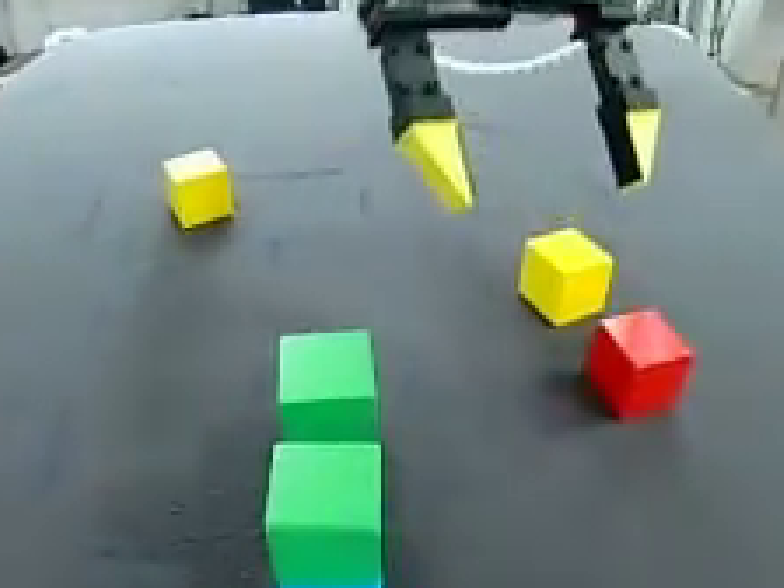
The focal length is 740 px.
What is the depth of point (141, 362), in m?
0.318
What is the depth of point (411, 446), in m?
0.287
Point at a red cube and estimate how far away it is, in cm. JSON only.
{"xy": [635, 362], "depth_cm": 27.8}
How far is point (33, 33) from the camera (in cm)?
279.3
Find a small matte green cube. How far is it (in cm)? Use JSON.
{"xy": [323, 372], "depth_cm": 23.0}
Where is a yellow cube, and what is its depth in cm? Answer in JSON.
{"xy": [565, 281], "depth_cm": 32.0}
